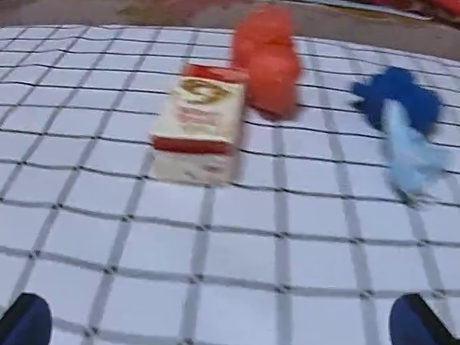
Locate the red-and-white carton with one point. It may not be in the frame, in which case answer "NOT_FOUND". <199, 129>
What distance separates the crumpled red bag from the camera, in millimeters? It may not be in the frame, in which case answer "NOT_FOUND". Roughly 306 mm
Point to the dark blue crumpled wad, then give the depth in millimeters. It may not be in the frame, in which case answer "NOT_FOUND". <397, 92>, 292 mm
